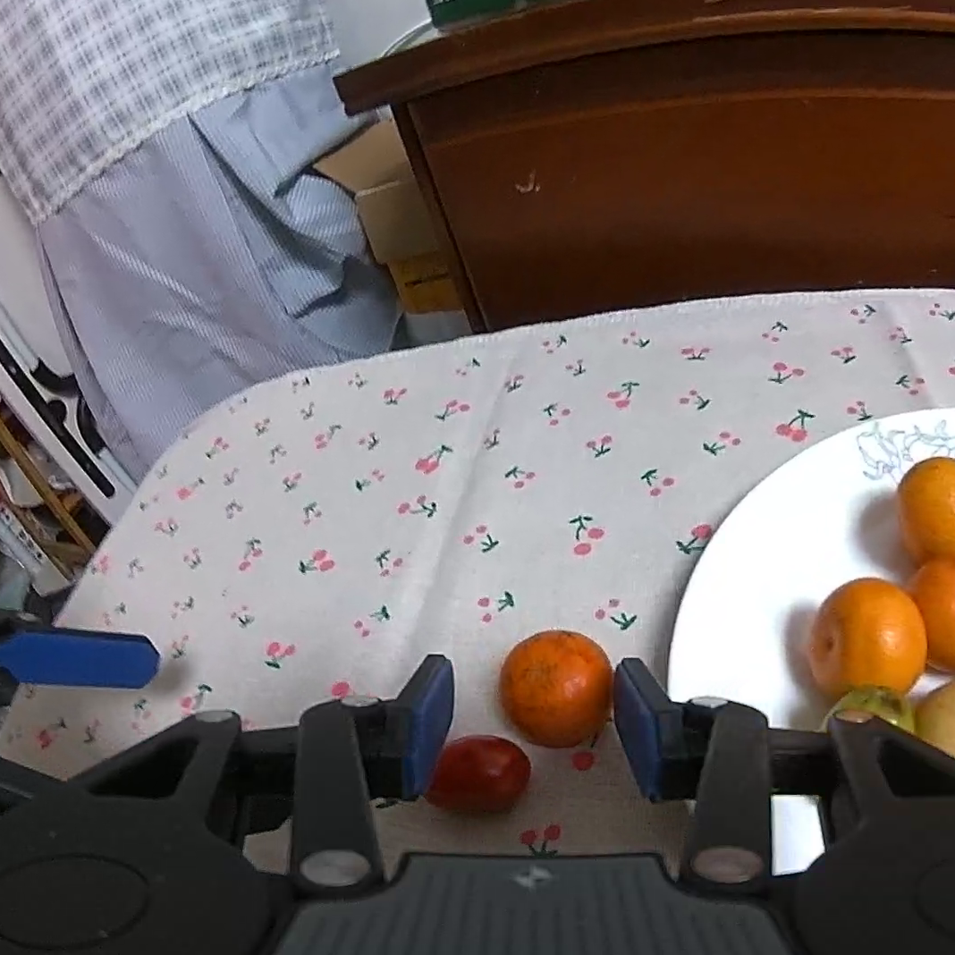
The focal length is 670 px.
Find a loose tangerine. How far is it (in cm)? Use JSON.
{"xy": [555, 688], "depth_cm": 17.2}
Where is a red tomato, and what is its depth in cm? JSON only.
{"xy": [477, 773], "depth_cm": 16.7}
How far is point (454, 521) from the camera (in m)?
0.261
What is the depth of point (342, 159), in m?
0.553
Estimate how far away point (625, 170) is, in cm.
32.0
